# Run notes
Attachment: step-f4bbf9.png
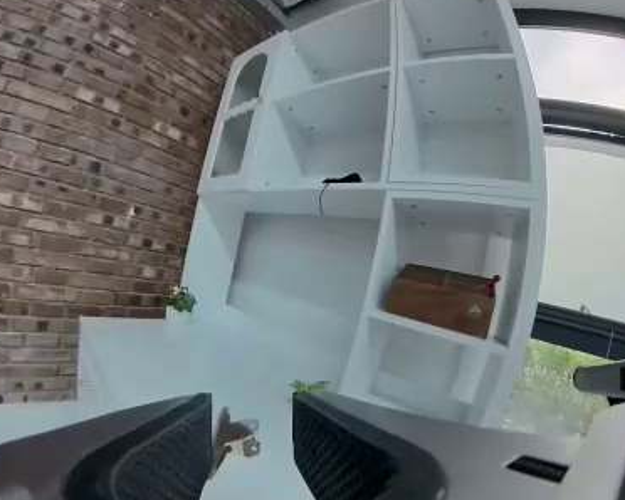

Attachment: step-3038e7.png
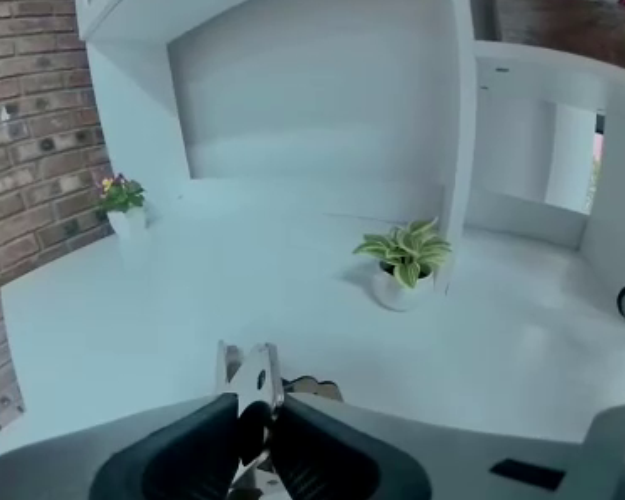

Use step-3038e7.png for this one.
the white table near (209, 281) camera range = 315 mm.
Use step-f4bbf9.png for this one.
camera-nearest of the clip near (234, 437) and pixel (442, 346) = The clip near (234, 437).
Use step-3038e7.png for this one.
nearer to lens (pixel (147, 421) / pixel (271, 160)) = Pixel (147, 421).
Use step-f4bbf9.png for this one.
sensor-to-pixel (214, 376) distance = 525 mm.
